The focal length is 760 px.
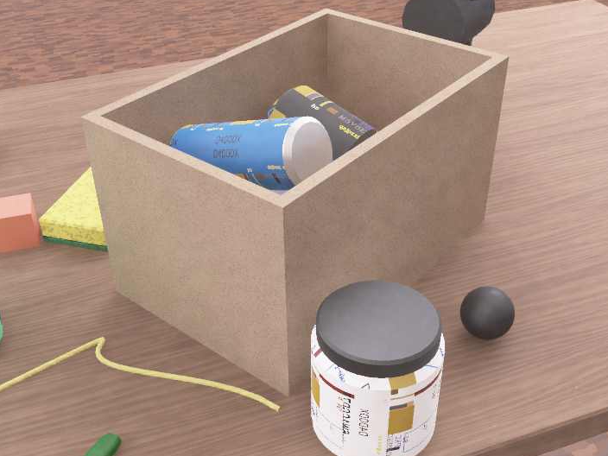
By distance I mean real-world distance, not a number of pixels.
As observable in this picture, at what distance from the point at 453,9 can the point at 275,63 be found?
0.208 metres

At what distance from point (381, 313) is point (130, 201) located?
0.714ft

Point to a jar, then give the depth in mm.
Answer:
[376,372], 465 mm

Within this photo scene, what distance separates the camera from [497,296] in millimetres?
597

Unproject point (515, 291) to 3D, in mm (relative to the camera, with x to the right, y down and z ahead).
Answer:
(184, 55, 667)

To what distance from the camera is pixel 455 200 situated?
68.4 centimetres

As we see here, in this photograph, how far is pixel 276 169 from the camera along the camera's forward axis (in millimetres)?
539

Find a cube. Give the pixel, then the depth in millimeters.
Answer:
[14,223], 709 millimeters

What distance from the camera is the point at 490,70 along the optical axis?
0.642 metres

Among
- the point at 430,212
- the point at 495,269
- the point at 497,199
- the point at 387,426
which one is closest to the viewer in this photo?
the point at 387,426

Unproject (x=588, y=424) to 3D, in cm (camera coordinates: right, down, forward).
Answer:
(20.8, 14.4, 55.9)

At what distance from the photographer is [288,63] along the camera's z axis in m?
0.734

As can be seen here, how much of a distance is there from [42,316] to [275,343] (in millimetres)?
224

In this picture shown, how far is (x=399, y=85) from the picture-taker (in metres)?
0.738

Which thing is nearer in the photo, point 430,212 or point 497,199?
point 430,212

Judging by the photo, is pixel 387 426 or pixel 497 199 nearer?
pixel 387 426

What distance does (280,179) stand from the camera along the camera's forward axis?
54.4 cm

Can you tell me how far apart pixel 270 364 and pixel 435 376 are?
134 millimetres

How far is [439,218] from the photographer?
0.669 meters
